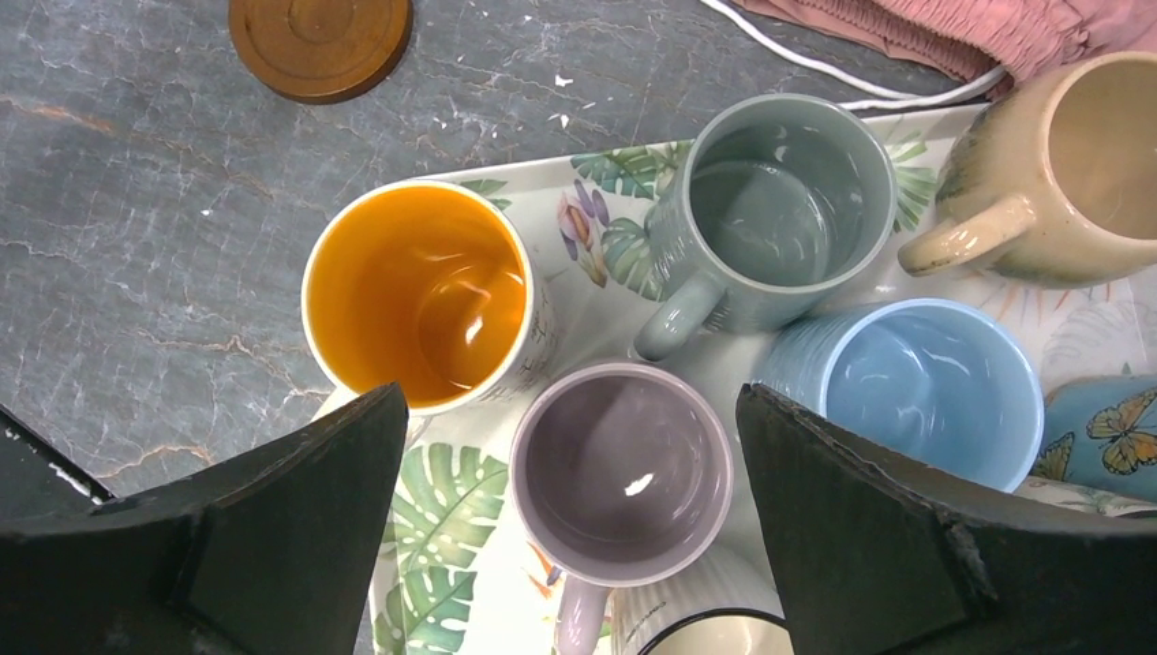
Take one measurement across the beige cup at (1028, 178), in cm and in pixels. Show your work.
Real span ~ 8.9 cm
Opposite edges: (1028, 83), (1028, 280)
Span in the image = 280 - 83 = 197 px
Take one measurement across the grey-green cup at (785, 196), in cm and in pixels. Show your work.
Real span ~ 12.6 cm
Opposite edges: (663, 286), (871, 133)
Span in the image = sqrt((871 - 663)**2 + (286 - 133)**2) = 258 px
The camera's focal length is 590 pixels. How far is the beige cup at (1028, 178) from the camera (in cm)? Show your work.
Depth = focal length * real span / span in the image = 590 * 8.9 / 197 = 26.7 cm
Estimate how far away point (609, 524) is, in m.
0.314
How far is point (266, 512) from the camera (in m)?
0.083
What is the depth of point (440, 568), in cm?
32.3
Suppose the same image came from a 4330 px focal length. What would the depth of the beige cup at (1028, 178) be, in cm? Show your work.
Depth = focal length * real span / span in the image = 4330 * 8.9 / 197 = 195.6 cm
